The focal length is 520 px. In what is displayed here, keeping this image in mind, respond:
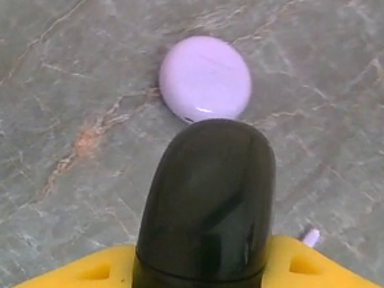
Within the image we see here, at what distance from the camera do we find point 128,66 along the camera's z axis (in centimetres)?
27.0

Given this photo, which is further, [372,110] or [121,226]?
[372,110]

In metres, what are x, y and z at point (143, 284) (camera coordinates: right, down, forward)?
(-0.007, 0.019, 0.075)

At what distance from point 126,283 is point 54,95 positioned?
0.188 m

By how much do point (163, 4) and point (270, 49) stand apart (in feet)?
0.227

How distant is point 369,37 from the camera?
1.116 ft

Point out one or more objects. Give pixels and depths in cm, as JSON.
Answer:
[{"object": "black puck", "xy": [207, 200], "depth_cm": 7.6}, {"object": "lilac puck", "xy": [206, 79], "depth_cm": 26.1}]

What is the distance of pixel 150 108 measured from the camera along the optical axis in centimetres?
26.7

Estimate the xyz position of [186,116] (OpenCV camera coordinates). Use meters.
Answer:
(-0.003, -0.014, 0.260)

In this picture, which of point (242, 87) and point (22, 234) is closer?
point (22, 234)

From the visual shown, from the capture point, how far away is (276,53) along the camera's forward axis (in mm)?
308

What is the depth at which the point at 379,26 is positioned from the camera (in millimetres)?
347

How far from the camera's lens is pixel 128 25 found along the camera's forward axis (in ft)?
0.910

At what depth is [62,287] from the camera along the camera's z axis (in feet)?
0.247

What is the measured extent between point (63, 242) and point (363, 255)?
0.520 feet

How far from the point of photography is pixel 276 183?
28.1 centimetres

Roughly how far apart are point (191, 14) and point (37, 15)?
87 mm

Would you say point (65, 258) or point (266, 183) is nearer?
point (266, 183)
